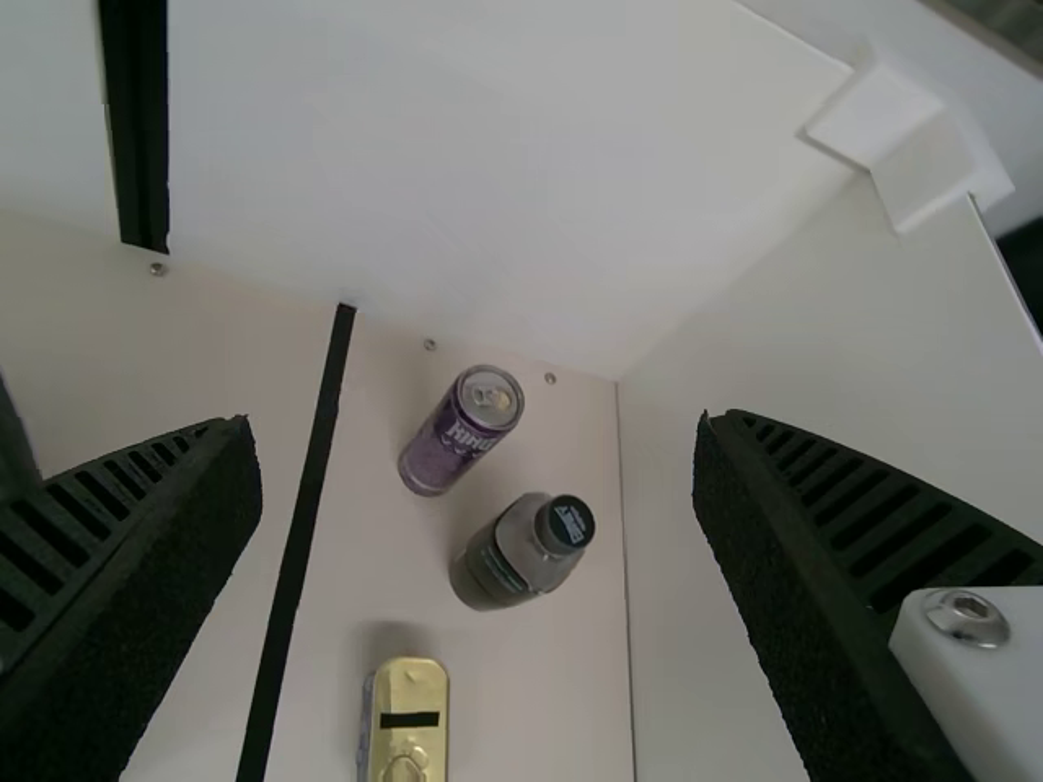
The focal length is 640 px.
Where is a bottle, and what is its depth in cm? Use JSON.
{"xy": [519, 557], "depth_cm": 45.8}
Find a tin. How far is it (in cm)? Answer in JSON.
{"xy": [403, 729], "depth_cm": 44.5}
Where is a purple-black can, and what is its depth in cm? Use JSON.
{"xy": [479, 408], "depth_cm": 47.1}
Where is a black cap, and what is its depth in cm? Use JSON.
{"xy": [566, 520], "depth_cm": 44.2}
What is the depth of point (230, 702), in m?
0.445
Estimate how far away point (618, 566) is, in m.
0.637
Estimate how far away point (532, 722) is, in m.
0.529
